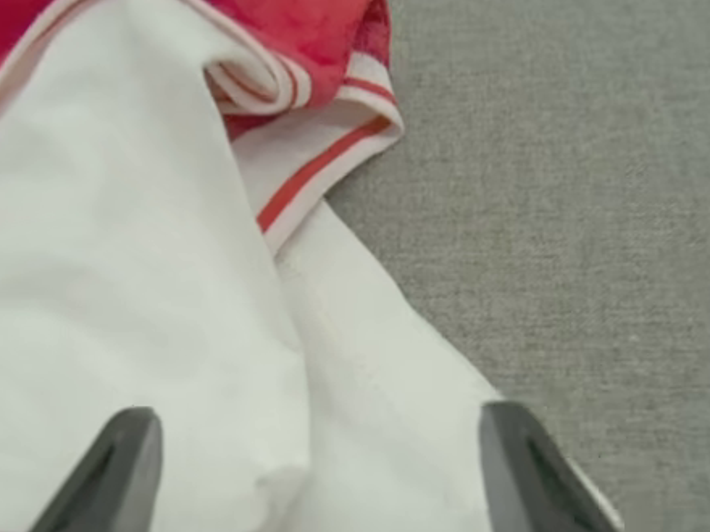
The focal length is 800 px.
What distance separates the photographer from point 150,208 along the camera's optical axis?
0.142 m

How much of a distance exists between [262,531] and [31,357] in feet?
0.158

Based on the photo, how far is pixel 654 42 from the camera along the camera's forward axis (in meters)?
0.225

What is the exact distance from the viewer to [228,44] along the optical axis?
15.3 cm

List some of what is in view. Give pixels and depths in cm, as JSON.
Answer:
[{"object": "white sleeve", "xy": [371, 497], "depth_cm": 13.0}]

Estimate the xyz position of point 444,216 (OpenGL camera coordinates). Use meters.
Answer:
(0.020, 0.010, -0.182)

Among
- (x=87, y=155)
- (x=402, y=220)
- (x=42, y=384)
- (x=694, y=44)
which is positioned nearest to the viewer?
(x=42, y=384)

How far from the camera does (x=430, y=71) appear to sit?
0.729ft

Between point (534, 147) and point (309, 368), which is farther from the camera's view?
point (534, 147)

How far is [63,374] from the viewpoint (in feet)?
0.411

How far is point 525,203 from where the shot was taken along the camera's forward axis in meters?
0.183

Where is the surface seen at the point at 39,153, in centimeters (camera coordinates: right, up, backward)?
(-5.9, 2.1, -14.9)

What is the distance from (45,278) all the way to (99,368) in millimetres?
20

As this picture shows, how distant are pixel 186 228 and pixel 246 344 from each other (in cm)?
2.4

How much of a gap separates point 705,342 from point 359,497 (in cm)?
7.3

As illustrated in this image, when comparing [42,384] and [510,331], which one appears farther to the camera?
[510,331]

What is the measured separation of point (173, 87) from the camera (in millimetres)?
148

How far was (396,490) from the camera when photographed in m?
0.131
